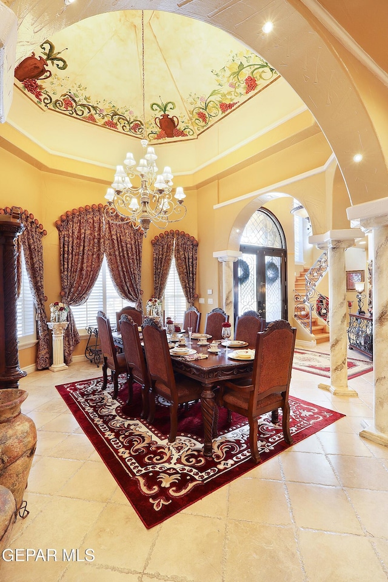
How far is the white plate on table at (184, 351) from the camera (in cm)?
288.4
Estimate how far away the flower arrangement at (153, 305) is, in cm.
498.0
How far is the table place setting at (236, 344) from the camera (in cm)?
328.8
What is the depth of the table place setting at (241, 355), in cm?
269.1
